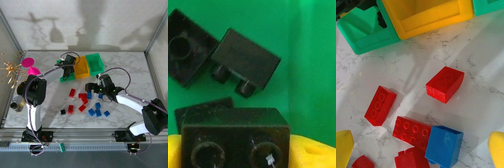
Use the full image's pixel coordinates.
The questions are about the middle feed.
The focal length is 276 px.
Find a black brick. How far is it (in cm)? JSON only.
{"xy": [234, 157], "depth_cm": 7.9}
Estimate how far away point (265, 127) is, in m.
0.080
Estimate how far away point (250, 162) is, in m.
0.077
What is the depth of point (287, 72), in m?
0.169
